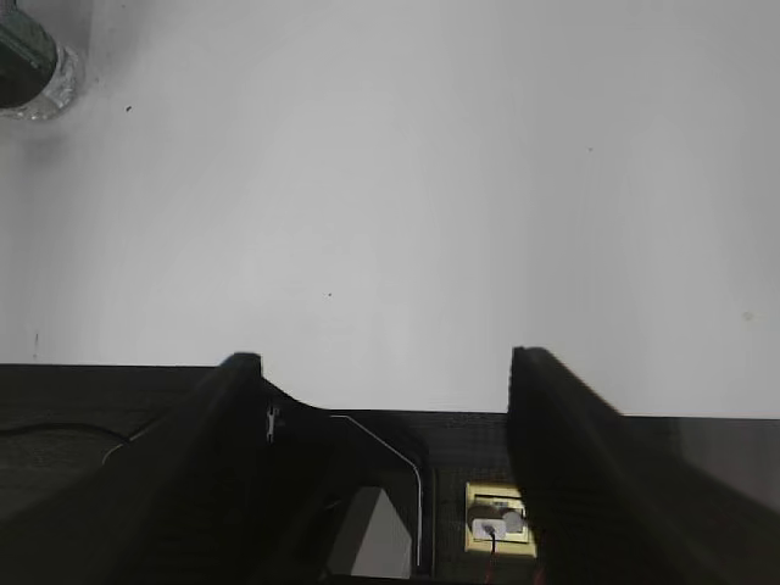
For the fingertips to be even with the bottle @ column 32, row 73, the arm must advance 10.8in.
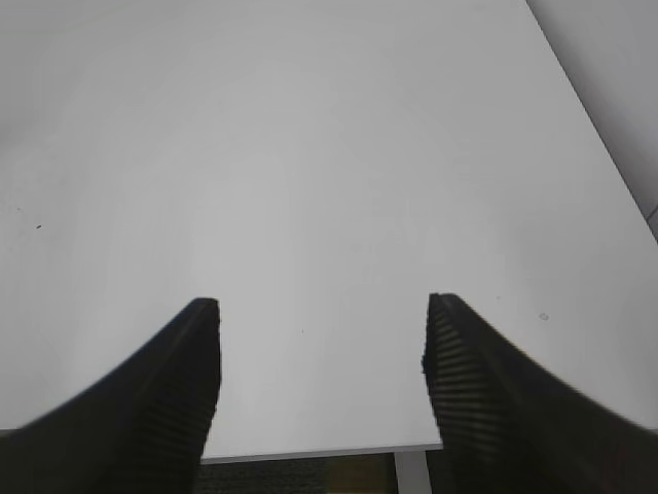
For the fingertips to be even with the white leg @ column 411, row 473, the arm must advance 7.1in.
